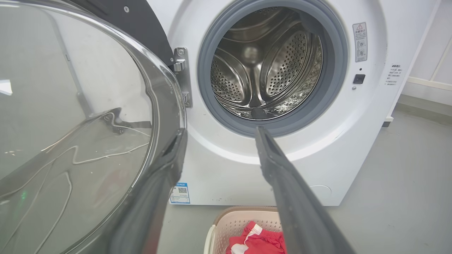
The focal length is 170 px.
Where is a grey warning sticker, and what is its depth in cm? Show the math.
Position in the image: (360, 29)
Edge pixels: (359, 23), (362, 60)
Apparent size = √((362 − 359)² + (60 − 23)²) = 37 px
Actual size ≈ 8.0 cm
Depth = focal length × actual size / apparent size = 170 × 8.0 / 37 = 36.8 cm
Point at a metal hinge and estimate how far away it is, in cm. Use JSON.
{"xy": [181, 53], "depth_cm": 37.9}
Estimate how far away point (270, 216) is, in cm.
48.3
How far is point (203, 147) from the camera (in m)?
0.485
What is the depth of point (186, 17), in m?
0.350
